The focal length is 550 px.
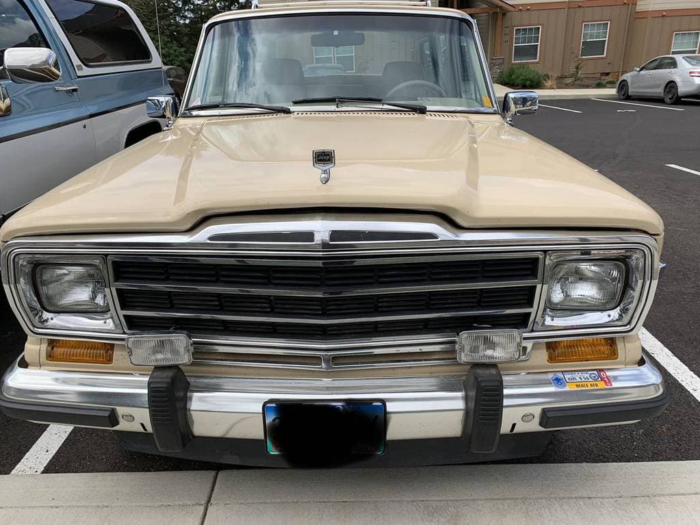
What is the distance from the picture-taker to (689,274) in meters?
4.38

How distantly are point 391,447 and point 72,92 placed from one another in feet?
11.9

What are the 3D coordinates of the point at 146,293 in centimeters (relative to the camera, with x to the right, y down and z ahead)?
(-67, 10, 181)

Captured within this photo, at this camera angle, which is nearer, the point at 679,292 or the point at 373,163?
the point at 373,163

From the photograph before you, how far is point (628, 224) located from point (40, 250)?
1.86 metres

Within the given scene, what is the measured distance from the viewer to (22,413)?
188cm

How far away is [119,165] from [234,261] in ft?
3.03

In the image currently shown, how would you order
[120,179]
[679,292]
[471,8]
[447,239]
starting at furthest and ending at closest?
[471,8] > [679,292] > [120,179] > [447,239]

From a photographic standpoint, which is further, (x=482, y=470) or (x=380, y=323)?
(x=482, y=470)

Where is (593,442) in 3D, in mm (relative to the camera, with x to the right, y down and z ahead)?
(1132, 837, 2561)

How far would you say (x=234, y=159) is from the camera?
6.73ft

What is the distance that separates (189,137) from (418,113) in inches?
45.1

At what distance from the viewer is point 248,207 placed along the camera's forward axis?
1.69m

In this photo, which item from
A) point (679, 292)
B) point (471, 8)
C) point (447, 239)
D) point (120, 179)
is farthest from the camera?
point (471, 8)

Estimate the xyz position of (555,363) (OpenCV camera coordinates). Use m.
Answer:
(0.71, 0.35, 1.89)

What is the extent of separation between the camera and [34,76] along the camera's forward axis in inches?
130

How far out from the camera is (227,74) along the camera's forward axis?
10.1ft

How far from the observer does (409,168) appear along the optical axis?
6.25ft

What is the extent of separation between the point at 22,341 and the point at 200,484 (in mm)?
1908

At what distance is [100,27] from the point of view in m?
4.88

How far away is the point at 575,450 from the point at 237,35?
2.79m

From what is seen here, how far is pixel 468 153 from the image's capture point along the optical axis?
2.16 m
